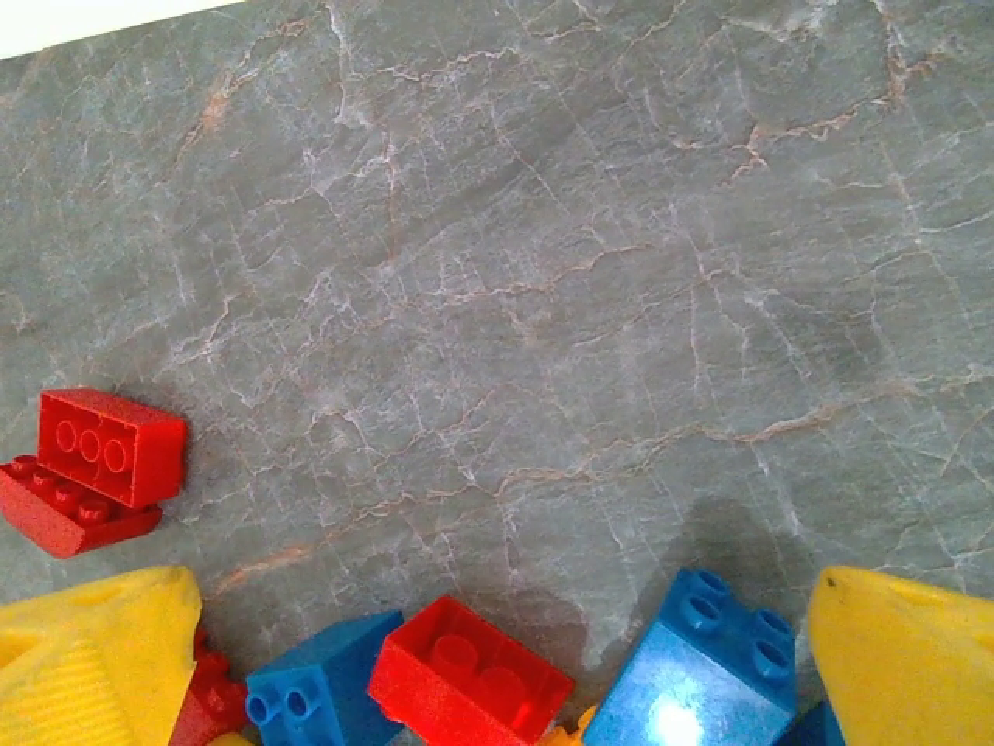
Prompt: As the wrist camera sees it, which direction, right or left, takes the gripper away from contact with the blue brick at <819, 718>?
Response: left

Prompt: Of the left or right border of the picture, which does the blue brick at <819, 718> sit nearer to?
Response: right

